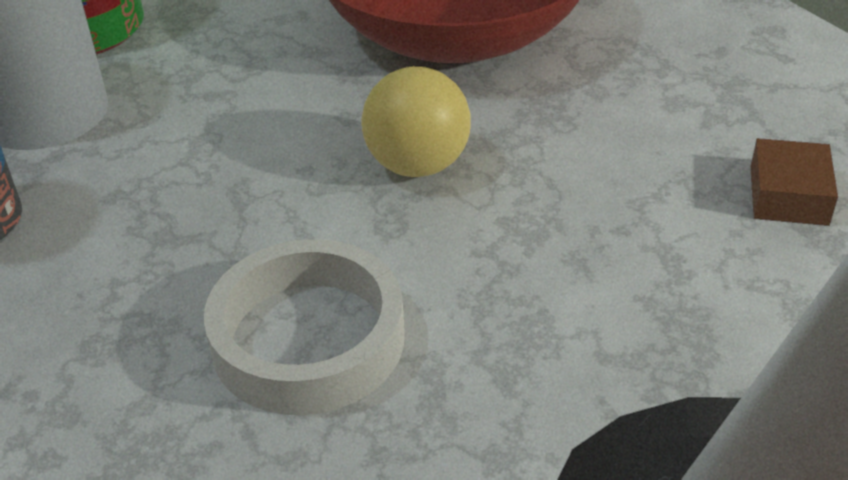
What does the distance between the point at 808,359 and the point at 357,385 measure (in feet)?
0.98

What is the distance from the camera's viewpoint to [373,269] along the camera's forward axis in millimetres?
535

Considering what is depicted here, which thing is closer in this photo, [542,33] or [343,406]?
[343,406]

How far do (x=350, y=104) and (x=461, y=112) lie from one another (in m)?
0.11

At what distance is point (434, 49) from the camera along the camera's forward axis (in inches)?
26.17

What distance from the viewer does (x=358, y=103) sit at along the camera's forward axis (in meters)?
0.69

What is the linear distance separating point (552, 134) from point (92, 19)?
315 millimetres

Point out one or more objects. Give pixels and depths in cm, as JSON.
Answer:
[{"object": "block", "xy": [793, 182], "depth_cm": 58.1}]

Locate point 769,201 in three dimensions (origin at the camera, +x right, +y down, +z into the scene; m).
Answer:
(0.186, -0.021, 0.581)

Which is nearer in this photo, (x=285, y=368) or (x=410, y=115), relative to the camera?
(x=285, y=368)

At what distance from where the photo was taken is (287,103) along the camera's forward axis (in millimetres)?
687

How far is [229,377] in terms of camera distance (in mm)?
501

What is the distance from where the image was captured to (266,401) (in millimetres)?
495

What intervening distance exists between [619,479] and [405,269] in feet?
0.93

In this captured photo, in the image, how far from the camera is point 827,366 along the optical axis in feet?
0.71

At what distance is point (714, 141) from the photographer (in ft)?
2.11

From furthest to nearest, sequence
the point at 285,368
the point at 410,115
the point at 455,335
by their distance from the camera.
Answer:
the point at 410,115
the point at 455,335
the point at 285,368

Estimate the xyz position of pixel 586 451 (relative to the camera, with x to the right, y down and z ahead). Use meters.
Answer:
(0.048, 0.062, 0.318)
